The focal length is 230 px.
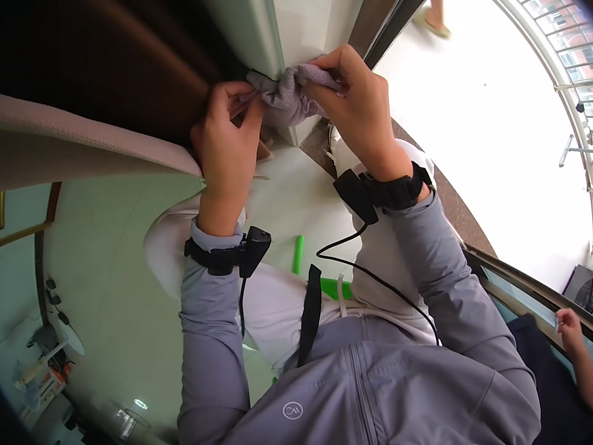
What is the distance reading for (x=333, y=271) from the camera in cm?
77.1

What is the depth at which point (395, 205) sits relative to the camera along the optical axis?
22.5 cm

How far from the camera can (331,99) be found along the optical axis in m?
0.179

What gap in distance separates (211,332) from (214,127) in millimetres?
238

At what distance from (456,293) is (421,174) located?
148mm

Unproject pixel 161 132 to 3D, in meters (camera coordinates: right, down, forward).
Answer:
(-0.130, -0.085, 0.178)

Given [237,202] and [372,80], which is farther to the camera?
[237,202]

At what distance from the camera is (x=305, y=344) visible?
34.8cm

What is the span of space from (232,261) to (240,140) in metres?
0.142

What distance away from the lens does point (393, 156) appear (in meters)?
0.199

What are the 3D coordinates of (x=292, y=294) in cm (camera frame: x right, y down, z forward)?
(-0.8, 12.7, 38.9)

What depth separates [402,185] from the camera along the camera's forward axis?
208 mm

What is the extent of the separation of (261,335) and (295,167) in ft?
1.674

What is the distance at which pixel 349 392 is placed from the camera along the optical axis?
0.581ft

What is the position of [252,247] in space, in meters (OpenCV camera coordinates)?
(-0.056, 0.032, 0.287)

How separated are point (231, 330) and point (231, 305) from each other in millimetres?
42

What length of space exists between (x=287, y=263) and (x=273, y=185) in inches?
10.33

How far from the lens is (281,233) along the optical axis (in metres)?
0.750

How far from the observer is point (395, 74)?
25.73 inches
